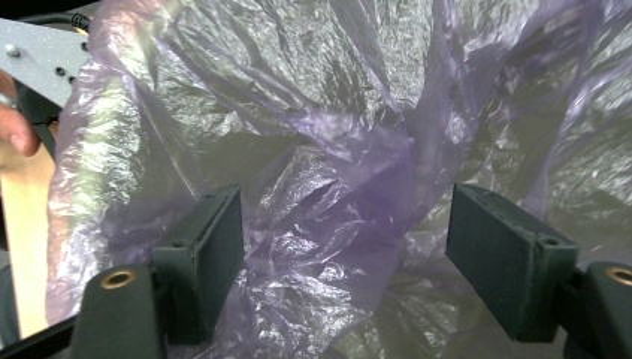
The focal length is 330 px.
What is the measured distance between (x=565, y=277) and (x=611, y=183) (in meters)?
0.102

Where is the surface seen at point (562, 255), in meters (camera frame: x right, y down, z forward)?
(0.049, 0.015, 0.065)

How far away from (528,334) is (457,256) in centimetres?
2.8

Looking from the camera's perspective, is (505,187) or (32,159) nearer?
(505,187)

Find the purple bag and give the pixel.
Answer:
(329, 150)

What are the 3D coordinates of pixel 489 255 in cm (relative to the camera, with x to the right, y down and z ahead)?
(4.3, 1.9, 8.1)

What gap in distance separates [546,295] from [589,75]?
0.336 feet

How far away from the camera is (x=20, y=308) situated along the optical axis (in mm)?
251

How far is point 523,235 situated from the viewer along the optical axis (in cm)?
7.0

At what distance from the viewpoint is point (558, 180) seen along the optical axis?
144mm

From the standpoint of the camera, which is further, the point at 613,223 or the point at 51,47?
the point at 51,47

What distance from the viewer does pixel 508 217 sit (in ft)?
0.255

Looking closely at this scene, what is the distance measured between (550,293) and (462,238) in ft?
0.091

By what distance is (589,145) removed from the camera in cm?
13.5

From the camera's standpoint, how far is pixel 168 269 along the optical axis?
6.4cm

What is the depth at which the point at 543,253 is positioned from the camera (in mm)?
65

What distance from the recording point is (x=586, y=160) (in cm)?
13.8

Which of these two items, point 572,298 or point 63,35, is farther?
point 63,35
